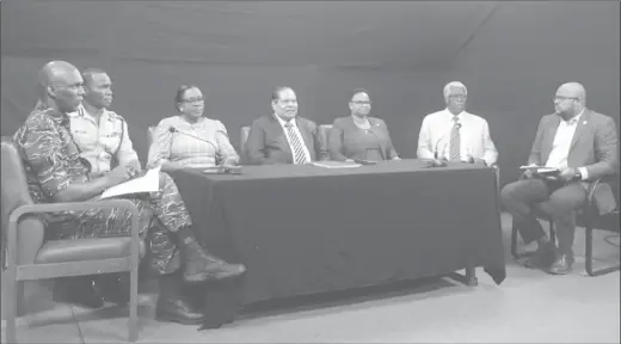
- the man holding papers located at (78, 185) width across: 0.51m
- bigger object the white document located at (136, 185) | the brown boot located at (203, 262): the brown boot
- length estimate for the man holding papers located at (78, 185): 1.33m
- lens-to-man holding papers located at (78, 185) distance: 4.13m
